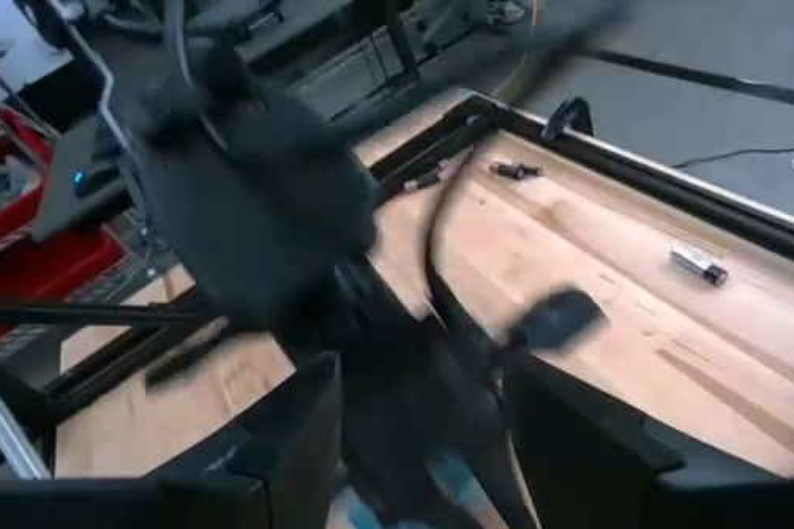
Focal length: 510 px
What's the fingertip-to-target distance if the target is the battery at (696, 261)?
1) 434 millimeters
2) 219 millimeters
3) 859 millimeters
1)
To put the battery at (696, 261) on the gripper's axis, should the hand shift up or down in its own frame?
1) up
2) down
2)
